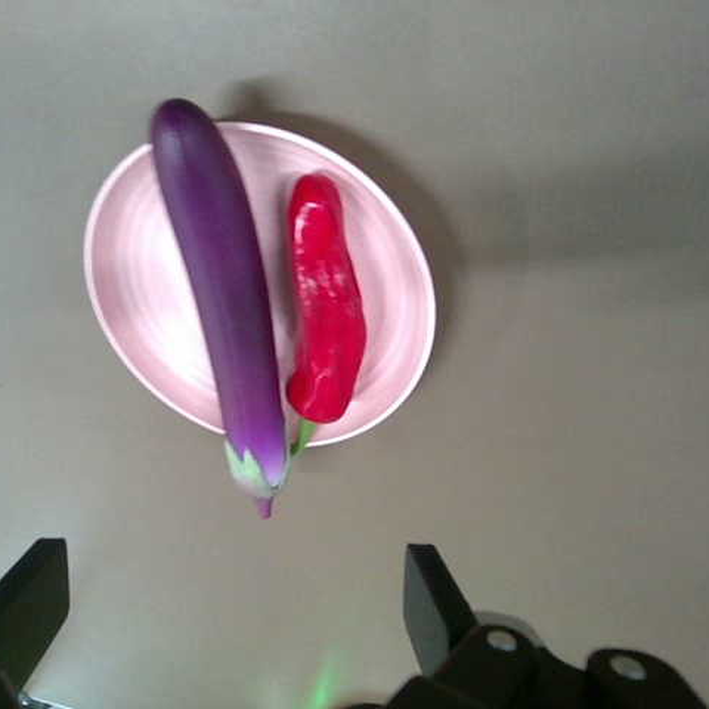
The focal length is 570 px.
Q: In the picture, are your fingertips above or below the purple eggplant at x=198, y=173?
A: Below
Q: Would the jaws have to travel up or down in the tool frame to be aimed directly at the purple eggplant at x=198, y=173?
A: Up
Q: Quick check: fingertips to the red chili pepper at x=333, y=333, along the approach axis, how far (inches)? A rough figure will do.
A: About 5 inches
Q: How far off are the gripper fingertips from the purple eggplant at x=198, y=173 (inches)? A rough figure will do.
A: About 6 inches
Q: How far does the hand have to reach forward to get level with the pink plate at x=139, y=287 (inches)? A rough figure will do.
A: About 7 inches
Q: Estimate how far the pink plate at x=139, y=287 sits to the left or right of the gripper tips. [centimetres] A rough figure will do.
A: Left by 7 centimetres
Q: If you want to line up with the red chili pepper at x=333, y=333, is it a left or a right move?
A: Right
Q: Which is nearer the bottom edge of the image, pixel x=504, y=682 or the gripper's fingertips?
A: Pixel x=504, y=682
